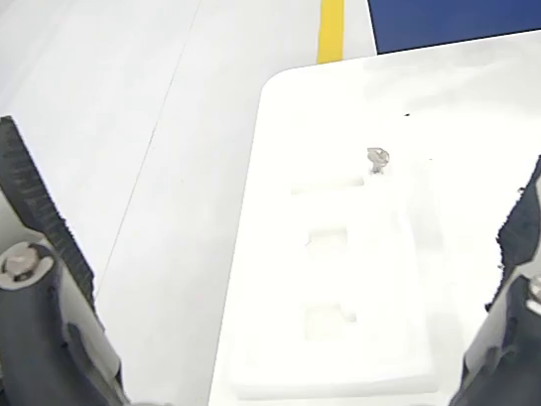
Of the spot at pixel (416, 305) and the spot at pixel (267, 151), the spot at pixel (267, 151) is higher.
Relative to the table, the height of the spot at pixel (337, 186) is 3 cm.
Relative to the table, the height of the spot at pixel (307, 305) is 3 cm.
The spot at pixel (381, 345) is 4 cm above the table.
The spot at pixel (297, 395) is 0 cm above the table.
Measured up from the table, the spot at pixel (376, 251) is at 4 cm.
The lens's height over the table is 51 cm.
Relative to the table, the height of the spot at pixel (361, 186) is 3 cm.
